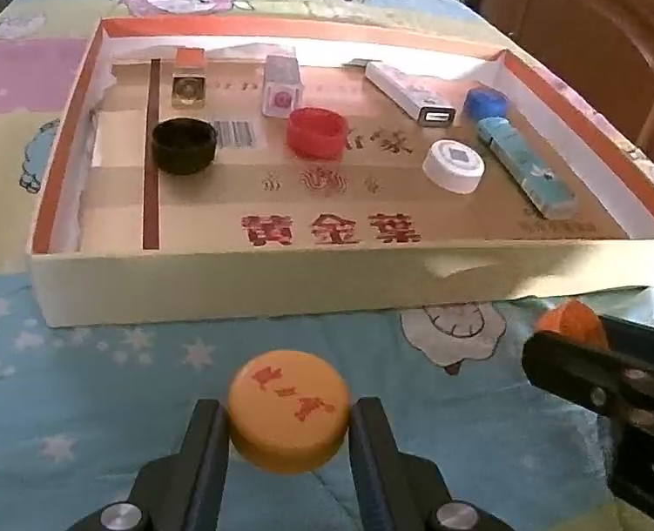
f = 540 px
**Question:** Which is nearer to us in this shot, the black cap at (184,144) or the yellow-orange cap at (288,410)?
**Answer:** The yellow-orange cap

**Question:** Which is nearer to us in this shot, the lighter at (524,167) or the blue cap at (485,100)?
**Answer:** The lighter

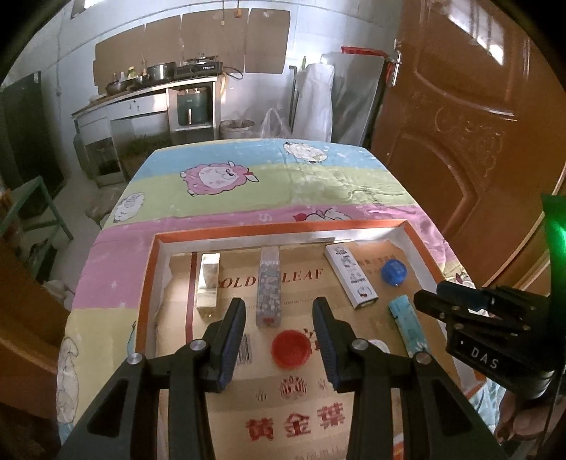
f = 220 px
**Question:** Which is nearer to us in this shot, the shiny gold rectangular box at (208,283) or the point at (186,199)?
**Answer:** The shiny gold rectangular box at (208,283)

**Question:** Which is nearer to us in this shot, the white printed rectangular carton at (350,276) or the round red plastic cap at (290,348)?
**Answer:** The round red plastic cap

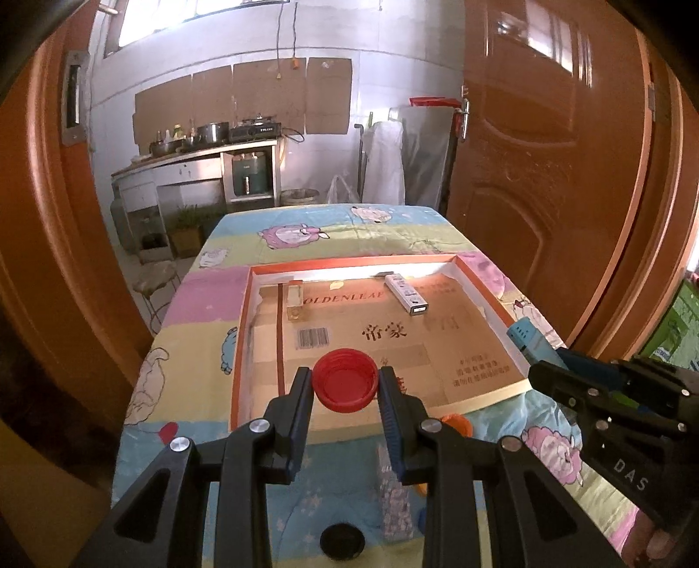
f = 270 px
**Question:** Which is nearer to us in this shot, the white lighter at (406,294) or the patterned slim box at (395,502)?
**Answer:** The patterned slim box

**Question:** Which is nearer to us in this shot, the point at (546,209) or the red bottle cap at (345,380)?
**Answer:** The red bottle cap at (345,380)

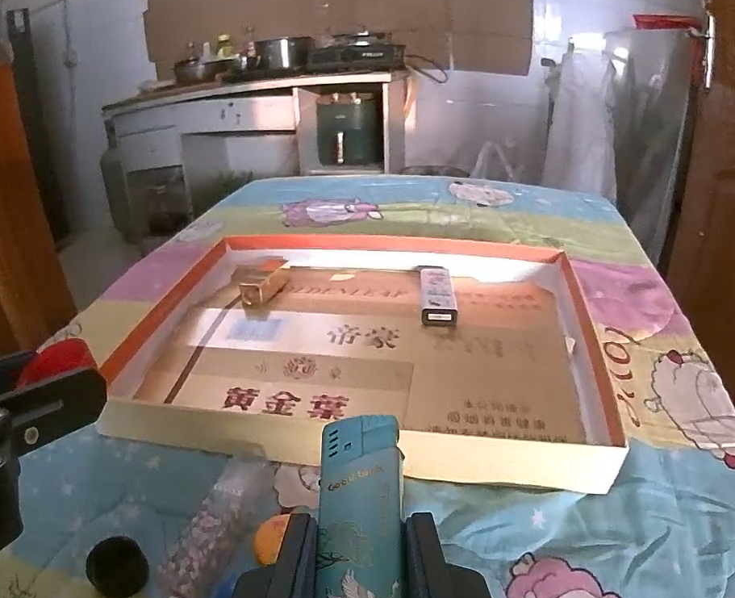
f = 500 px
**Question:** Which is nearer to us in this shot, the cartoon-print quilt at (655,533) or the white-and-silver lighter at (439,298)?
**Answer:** The cartoon-print quilt

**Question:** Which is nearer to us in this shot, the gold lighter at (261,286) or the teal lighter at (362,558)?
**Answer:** The teal lighter

